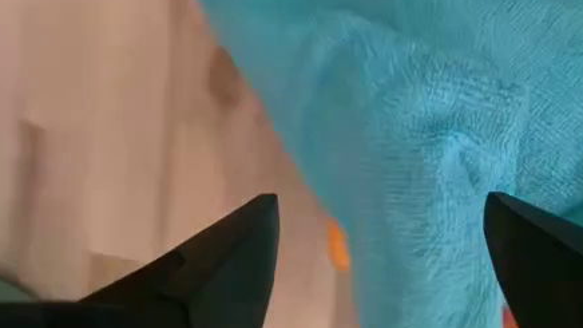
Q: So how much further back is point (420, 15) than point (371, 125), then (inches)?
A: 1.1 in.
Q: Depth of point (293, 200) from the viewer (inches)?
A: I'd say 8.1 in.
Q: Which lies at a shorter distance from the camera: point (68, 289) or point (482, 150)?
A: Point (482, 150) is closer.
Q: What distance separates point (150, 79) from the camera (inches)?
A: 8.7 in, roughly.
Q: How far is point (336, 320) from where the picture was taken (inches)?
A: Depth: 8.1 in.
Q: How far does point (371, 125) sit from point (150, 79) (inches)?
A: Just about 5.1 in.
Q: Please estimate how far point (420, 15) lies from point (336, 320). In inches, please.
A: Close to 5.5 in.
